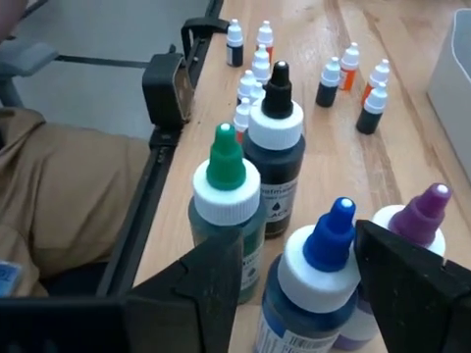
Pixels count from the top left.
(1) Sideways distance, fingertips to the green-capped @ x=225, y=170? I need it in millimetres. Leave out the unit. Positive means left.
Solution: 27
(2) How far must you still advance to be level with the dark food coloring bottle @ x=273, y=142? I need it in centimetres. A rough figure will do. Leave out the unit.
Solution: 6
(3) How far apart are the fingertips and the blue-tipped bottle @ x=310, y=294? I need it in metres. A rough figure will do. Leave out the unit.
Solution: 0.02
